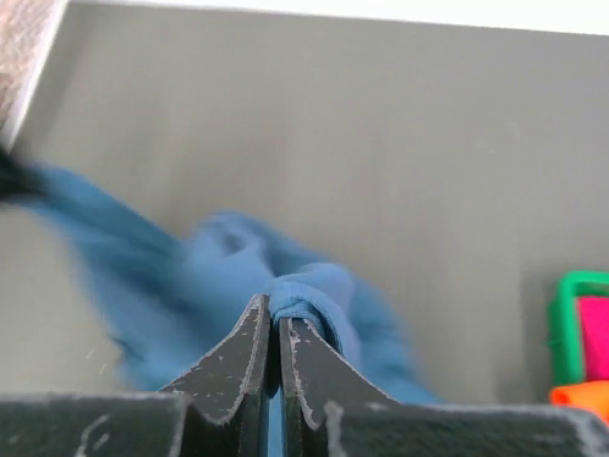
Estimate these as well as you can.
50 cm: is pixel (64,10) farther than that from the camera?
yes
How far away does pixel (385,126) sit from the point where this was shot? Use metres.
Around 0.584 m.
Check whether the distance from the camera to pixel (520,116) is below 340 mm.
no
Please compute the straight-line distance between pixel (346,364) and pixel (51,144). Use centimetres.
I'd say 59.2 cm.
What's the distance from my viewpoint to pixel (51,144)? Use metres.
I'd estimate 0.574 m.
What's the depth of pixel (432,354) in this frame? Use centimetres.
Estimated at 48.2 cm.
